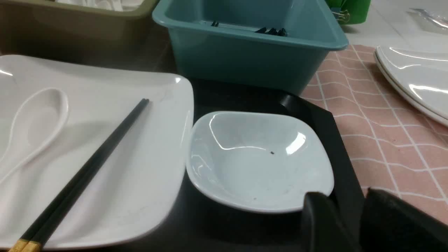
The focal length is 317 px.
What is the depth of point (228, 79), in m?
0.400
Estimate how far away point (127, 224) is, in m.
0.245
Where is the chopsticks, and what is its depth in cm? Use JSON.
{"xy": [94, 164], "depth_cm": 29.0}
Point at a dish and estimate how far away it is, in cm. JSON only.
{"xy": [259, 157], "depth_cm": 31.8}
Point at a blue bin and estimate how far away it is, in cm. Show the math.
Pixel: (245, 56)
Endpoints: (172, 47), (345, 47)
Span in pixels = 345 - 172 = 173 px
Actual span: about 19.4 cm
Depth = focal length * actual span / span in pixels = 317 * 19.4 / 173 = 35.5 cm
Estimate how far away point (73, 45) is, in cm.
39.2
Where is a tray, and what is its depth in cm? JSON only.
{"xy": [337, 140], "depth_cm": 31.8}
